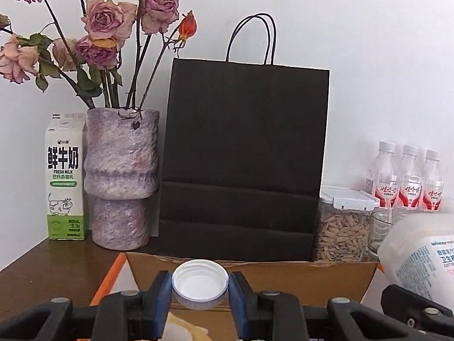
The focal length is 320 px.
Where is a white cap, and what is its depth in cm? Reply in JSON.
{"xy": [200, 290], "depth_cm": 14.3}
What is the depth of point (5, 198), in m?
0.660
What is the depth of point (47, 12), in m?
0.552
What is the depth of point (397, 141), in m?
0.559
